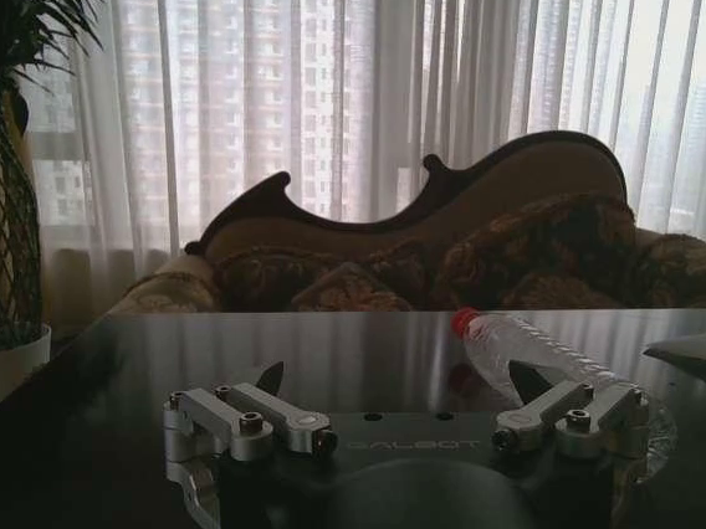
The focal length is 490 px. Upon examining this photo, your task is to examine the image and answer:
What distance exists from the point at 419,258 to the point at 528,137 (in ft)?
2.140

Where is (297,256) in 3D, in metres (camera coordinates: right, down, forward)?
(-0.182, -0.028, 1.631)

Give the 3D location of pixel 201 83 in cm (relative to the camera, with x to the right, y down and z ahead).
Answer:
(-67.7, -81.4, 220.7)

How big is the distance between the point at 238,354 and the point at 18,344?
1.591m

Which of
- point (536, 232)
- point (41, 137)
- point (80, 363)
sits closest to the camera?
point (80, 363)

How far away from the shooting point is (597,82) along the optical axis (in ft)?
7.882

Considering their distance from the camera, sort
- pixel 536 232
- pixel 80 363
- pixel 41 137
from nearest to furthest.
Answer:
1. pixel 80 363
2. pixel 536 232
3. pixel 41 137

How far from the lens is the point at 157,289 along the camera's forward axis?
4.606ft

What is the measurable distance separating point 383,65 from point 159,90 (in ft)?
3.344

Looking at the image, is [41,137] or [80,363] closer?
[80,363]

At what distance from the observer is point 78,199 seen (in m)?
2.327

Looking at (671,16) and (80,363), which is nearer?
(80,363)

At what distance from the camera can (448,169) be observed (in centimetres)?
182.5

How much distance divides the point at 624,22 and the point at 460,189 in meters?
1.396

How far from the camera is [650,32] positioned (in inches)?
92.82

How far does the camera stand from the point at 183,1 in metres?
2.120

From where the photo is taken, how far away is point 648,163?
2507mm

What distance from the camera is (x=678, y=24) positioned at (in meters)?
2.360

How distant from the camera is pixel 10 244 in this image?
1.699m

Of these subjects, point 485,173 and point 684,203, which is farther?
point 684,203

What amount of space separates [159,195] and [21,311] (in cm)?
78.8

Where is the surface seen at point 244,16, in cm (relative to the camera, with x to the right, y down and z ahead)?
(-48.0, -109.8, 215.8)

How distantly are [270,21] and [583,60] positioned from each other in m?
1.531
